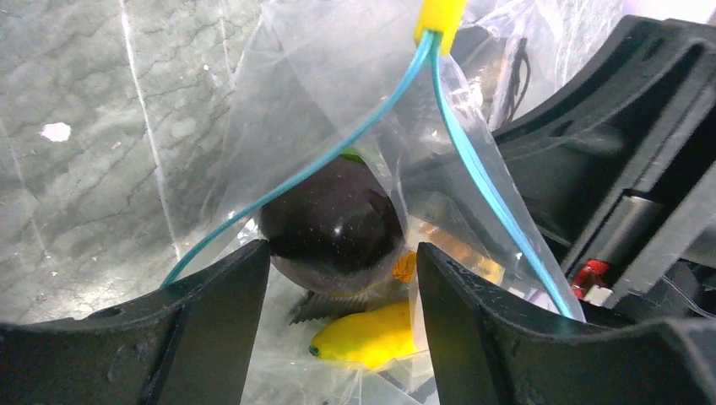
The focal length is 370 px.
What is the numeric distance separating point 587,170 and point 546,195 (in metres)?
0.017

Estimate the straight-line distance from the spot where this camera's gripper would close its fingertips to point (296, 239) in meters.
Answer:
0.020

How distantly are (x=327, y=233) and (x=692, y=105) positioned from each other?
12.1 cm

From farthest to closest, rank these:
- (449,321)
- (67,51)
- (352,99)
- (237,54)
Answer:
(352,99)
(237,54)
(67,51)
(449,321)

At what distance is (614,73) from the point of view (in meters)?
0.129

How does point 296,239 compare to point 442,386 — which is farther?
point 296,239

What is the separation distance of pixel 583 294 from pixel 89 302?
0.195 m

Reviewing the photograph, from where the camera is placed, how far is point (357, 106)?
0.630ft

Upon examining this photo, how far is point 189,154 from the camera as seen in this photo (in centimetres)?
15.0

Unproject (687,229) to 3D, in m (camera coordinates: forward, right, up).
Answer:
(0.116, 0.107, -0.008)

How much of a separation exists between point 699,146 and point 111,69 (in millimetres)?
193

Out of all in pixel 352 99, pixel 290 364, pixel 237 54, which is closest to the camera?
pixel 237 54

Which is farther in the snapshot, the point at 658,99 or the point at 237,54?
the point at 237,54

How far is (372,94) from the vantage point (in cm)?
19.7

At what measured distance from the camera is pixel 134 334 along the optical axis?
0.061 m

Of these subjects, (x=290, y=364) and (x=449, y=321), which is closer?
(x=449, y=321)

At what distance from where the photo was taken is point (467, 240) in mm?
163

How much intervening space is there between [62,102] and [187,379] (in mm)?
102

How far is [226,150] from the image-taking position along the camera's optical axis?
6.27 inches

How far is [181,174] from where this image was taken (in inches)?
5.92

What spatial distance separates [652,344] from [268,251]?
12.9 cm

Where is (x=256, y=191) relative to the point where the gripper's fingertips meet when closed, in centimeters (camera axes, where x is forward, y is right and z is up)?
(2.1, -4.1, 2.3)

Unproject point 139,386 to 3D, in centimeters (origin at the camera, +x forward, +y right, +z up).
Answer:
(6.3, -3.8, -3.2)

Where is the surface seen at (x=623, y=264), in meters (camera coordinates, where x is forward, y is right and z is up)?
(0.134, 0.099, -0.022)

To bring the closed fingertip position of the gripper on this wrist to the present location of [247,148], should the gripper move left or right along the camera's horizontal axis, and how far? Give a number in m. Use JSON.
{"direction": "left", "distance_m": 0.043}

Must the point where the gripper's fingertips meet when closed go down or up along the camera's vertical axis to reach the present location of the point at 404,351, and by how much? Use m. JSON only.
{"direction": "down", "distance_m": 0.073}

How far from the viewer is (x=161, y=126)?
0.460 feet
